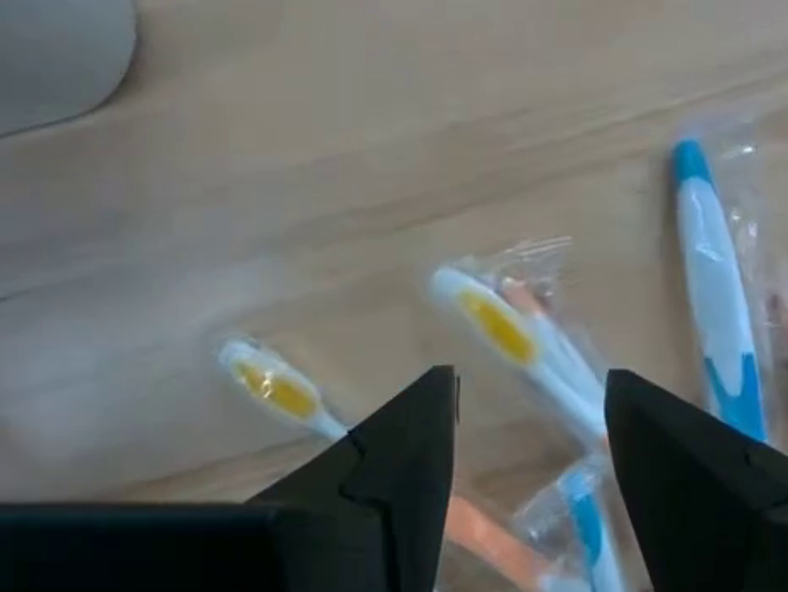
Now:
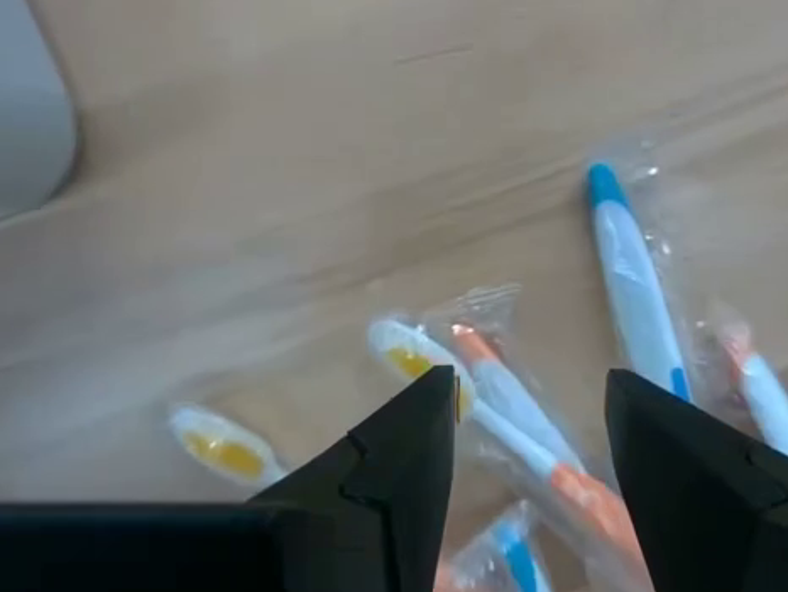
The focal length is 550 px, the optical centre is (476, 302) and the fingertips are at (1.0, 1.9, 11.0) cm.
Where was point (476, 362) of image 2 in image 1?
[532, 316]
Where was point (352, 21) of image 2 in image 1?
out of view
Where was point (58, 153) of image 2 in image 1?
[115, 57]
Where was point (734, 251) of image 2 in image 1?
out of view
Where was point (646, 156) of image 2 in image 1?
[741, 133]
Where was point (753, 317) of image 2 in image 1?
out of view
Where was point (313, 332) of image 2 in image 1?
[368, 271]
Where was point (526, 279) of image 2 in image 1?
[581, 232]
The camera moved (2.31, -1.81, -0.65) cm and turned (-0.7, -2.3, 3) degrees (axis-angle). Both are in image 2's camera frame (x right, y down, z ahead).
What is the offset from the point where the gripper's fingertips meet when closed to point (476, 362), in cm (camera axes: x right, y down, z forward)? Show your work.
In image 1: (532, 316)
Lens distortion: small
Corrected for the turn = (532, 316) rotated by (0.7, 2.3, -3) degrees = (555, 306)
Parallax in x = 555 - 476 = 79 px
Pixels from centre = 555 - 476 = 79 px
Depth = (focal length * move right - pixels from centre * move ahead) / parallax = (550 * 2.31 - 79 * (-0.65)) / 79 = (1270.5 - (-51.35)) / 79 = 1321.85 / 79 = 16.7 cm
Right of the camera = (x - centre x) * depth / focal length = (476 - 476) * 16.7 / 550 = 0.0 cm
Down from the camera = (y - centre y) * depth / focal length = (362 - 302) * 16.7 / 550 = 1.8 cm
Offset = (right, down, depth) - fingertips = (0.0, 1.8, 16.7) - (1.0, 1.9, 11.0) = (-1.0, -0.1, 5.7) cm
Would closing now pinch that exact spot? no
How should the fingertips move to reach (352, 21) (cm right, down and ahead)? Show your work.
In image 1: out of view, so can't triangulate
Depth by eye ~ 14.3 cm
Right of the camera = (x - centre x) * depth / focal length = (352 - 476) * 14.3 / 550 = -3.2 cm
Down from the camera = (y - centre y) * depth / focal length = (21 - 302) * 14.3 / 550 = -7.3 cm
Offset = (right, down, depth) - fingertips = (-3.2, -7.3, 14.3) - (1.0, 1.9, 11.0) = (-4.2, -9.2, 3.3) cm
Would closing now pinch that exact spot? no
